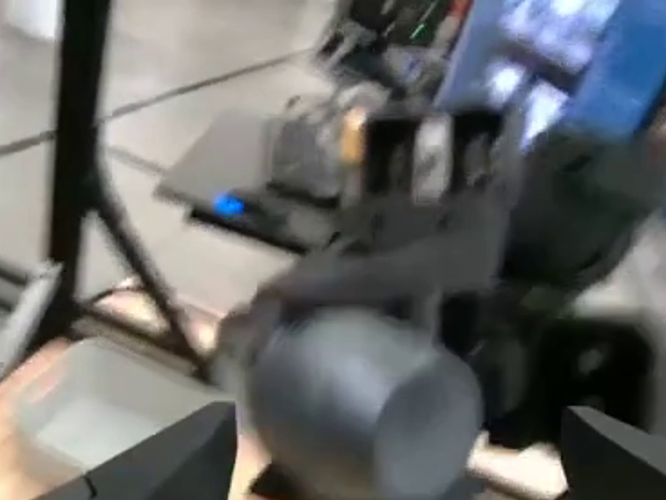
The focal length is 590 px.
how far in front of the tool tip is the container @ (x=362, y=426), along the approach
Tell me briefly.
Around 0.2 inches to go.
